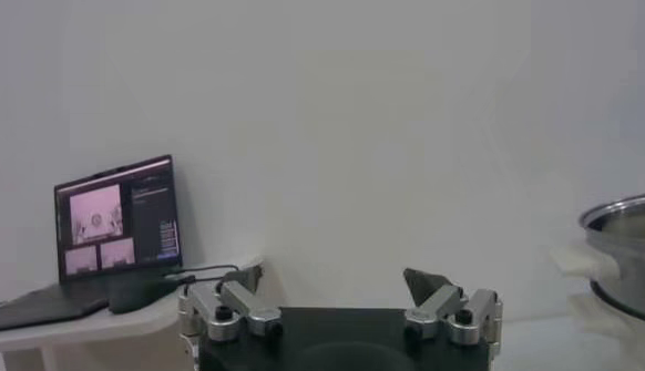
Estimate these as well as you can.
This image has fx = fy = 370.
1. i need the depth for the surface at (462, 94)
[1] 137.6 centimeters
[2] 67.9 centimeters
2
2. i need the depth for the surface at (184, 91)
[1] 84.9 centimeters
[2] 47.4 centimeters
1
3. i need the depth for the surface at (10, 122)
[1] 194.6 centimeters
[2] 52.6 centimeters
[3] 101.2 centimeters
3
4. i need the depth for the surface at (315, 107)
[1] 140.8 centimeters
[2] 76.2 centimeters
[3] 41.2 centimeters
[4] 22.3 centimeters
2
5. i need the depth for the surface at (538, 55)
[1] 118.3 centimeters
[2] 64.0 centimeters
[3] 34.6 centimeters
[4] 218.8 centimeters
2
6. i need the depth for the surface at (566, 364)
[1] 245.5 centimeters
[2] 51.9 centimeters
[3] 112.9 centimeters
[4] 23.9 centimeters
2
